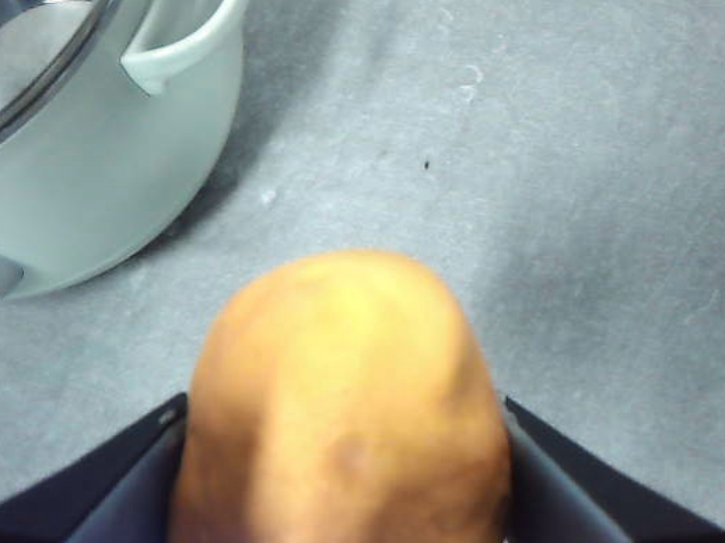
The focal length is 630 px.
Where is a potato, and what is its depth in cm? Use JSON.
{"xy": [343, 375], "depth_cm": 9.1}
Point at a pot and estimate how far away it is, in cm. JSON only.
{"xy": [93, 164], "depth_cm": 25.1}
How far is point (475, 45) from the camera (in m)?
0.348
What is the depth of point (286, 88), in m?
0.358
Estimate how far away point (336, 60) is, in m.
0.358
